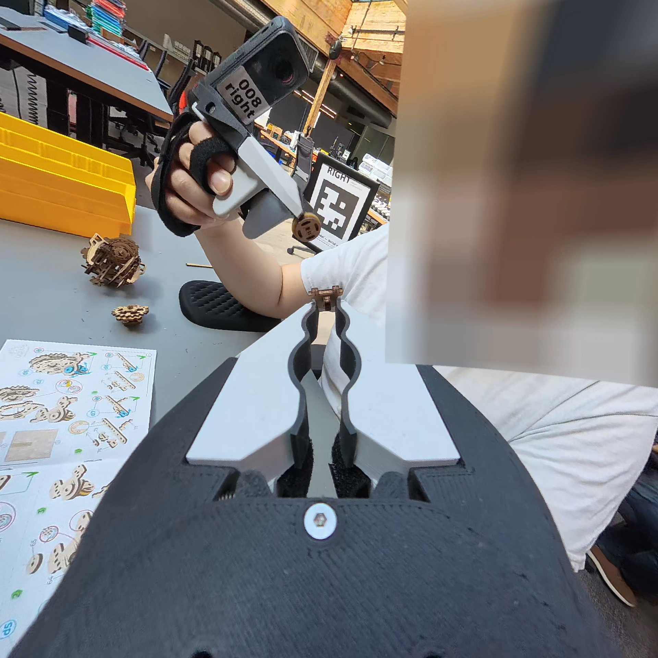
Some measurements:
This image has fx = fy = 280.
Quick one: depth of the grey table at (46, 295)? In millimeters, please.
371 mm
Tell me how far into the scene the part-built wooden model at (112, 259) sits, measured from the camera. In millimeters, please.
439 mm
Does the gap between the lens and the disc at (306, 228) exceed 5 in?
Yep
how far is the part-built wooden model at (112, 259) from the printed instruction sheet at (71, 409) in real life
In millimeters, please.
264 mm
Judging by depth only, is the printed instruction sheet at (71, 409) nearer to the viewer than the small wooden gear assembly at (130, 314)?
Yep
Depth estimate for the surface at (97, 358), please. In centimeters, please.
33.6 cm
